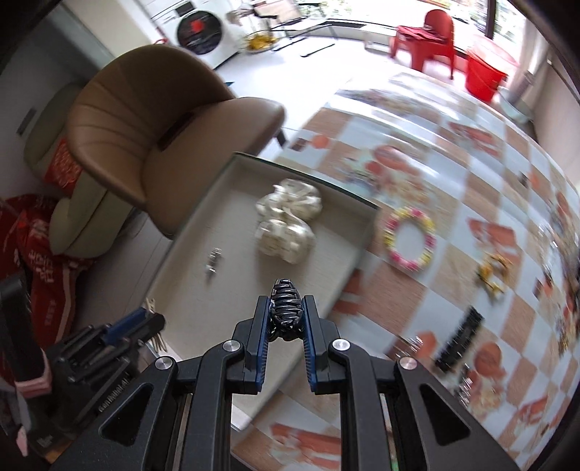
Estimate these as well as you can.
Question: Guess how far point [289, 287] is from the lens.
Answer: 12.5 centimeters.

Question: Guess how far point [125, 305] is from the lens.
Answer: 104.7 centimeters.

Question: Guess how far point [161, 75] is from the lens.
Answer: 49.5 centimeters.

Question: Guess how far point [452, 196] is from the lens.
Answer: 22.6 centimeters.

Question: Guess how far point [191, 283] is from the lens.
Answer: 28.2 centimeters.

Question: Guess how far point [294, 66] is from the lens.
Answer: 127.8 centimeters.

